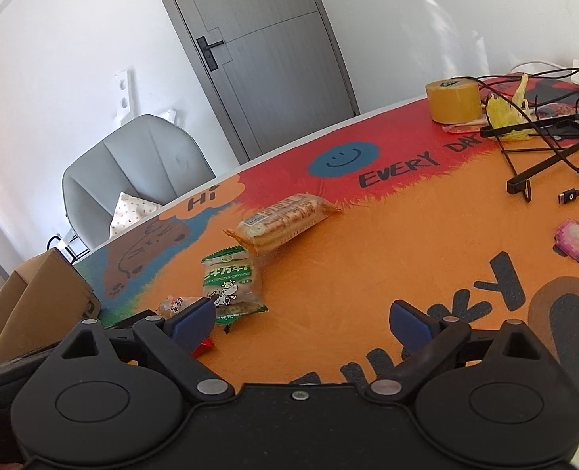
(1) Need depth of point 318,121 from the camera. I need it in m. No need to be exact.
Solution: about 1.82 m
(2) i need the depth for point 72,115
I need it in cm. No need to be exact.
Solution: about 143 cm
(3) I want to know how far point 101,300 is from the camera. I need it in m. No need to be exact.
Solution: about 0.33 m
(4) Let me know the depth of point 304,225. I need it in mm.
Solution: about 258 mm
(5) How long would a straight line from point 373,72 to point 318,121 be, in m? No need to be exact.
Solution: about 0.58 m
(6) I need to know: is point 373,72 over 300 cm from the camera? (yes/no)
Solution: no
